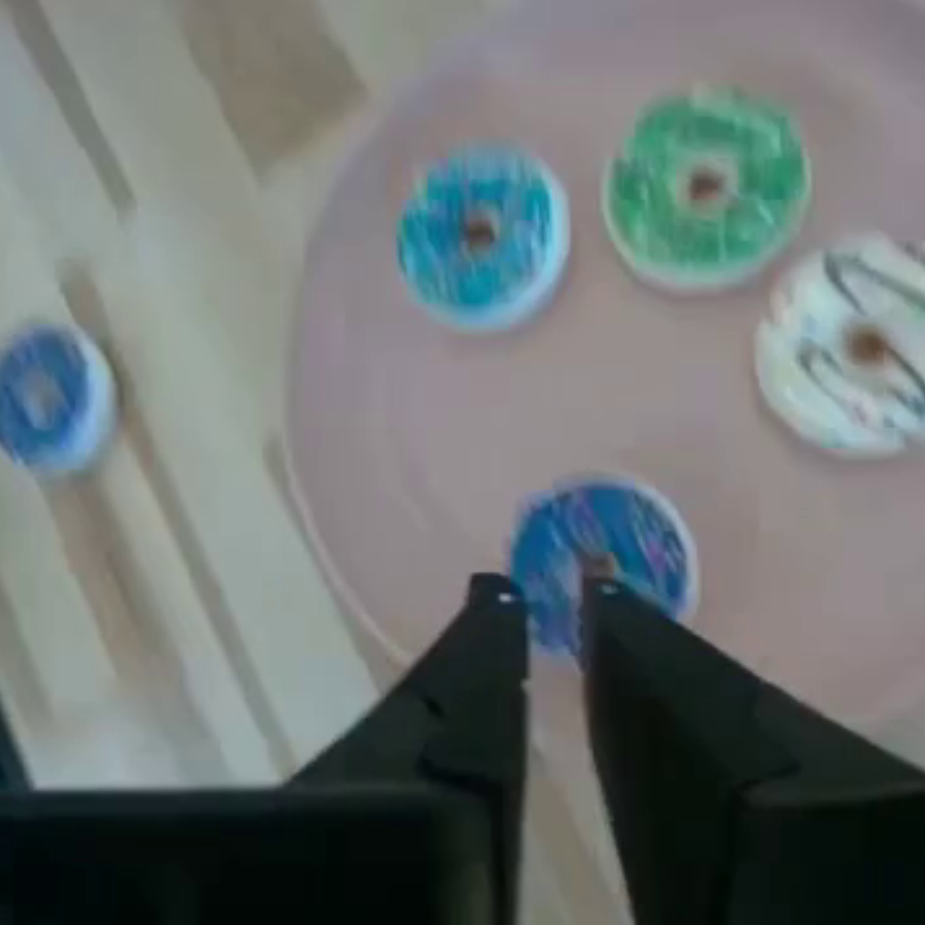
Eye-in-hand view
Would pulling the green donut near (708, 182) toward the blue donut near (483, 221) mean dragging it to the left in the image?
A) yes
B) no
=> A
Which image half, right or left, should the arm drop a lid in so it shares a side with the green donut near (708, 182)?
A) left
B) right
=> B
